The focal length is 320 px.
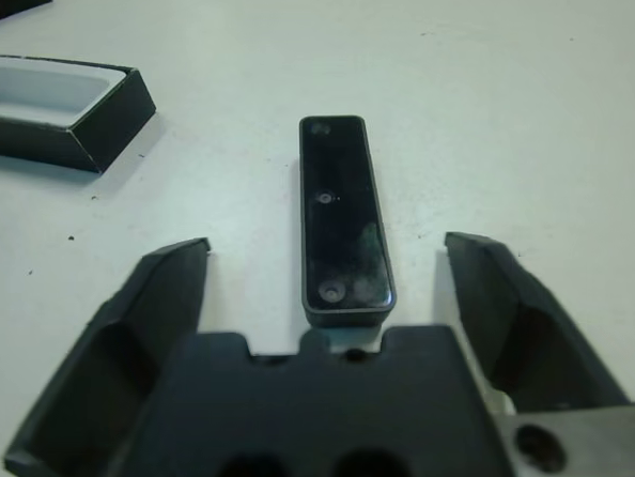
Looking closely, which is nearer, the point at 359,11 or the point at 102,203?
the point at 102,203

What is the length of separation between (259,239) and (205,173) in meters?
0.04

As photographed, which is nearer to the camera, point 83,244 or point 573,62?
point 83,244

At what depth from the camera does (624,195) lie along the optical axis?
0.447ft

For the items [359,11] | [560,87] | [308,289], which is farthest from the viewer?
[359,11]

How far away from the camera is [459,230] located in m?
0.13

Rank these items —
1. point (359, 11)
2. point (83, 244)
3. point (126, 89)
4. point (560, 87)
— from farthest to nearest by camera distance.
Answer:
point (359, 11), point (560, 87), point (126, 89), point (83, 244)

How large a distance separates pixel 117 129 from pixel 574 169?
210 mm

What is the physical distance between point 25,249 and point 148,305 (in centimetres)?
8.3

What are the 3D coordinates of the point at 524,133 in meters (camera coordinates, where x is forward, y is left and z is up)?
(0.160, -0.104, 0.053)

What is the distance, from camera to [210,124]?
0.539 ft

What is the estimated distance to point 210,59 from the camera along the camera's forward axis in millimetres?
200

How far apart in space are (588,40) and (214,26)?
258mm

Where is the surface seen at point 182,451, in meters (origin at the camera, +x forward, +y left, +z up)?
(0.043, 0.019, -0.030)

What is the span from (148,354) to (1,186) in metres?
0.13

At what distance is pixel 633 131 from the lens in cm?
16.2

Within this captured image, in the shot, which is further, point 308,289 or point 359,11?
point 359,11

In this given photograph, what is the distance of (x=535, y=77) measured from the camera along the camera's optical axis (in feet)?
0.62

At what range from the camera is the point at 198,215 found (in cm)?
13.1

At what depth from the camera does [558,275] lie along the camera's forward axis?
114mm

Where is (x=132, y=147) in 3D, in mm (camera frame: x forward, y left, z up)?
(155, 88, 43)

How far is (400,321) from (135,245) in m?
0.10

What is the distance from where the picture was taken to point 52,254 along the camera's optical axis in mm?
120
